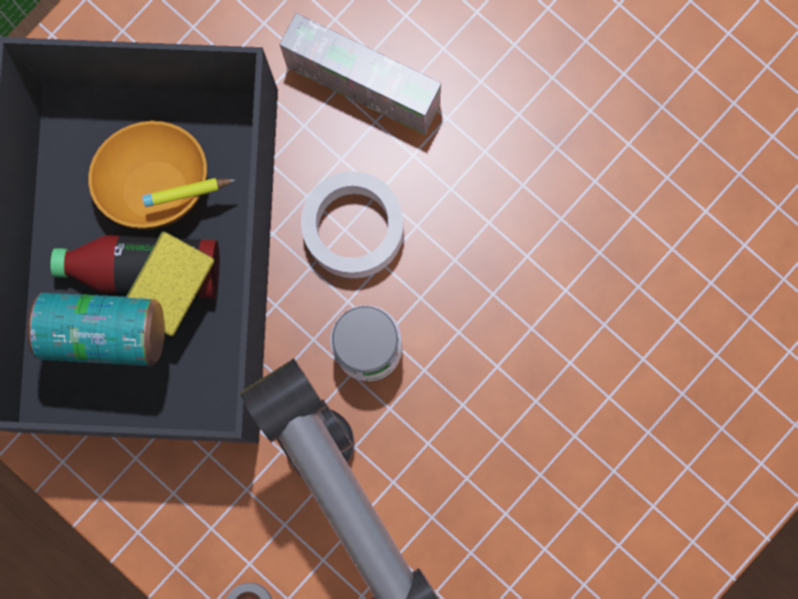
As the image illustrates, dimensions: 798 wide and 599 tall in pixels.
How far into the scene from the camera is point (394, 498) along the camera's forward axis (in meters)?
1.701

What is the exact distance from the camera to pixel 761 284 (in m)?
1.721

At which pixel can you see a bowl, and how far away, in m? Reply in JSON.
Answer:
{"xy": [146, 172], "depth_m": 1.738}

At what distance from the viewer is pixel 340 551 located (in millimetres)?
1696

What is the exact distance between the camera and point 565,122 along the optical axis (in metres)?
1.745

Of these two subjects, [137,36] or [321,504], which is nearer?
[321,504]

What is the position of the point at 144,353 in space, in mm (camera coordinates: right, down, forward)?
(-247, 53, 1576)

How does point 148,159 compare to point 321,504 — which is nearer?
point 321,504

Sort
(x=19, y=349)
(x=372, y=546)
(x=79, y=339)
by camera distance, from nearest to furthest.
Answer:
(x=372, y=546) → (x=79, y=339) → (x=19, y=349)

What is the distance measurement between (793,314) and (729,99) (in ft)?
0.789

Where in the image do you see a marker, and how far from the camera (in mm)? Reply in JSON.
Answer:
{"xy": [185, 192], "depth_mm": 1670}

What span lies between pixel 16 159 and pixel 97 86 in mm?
142

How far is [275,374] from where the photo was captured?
145.9 cm

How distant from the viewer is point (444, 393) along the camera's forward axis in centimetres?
171.3

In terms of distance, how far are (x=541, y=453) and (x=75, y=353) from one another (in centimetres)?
49.1

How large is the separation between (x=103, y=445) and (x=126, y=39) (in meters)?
0.439

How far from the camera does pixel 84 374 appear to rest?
1.719 m

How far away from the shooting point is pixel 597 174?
5.702 ft

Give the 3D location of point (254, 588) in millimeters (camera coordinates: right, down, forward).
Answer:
(-148, 297, 1674)
